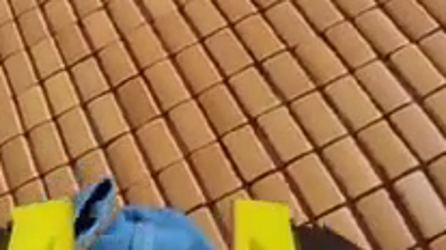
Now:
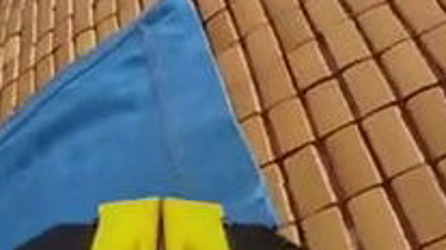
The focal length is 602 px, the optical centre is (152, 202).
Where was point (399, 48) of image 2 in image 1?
[338, 144]
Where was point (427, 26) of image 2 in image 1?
[361, 123]
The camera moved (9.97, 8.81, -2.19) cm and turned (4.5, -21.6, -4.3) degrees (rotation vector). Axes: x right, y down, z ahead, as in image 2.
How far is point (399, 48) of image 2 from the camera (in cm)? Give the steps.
Match in image 1: (338, 144)
Lens distortion: too large to triangulate
Depth ≈ 30.9 cm
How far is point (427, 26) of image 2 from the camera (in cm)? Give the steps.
Match in image 1: (361, 123)
Lens distortion: too large to triangulate
Depth ≈ 30.5 cm
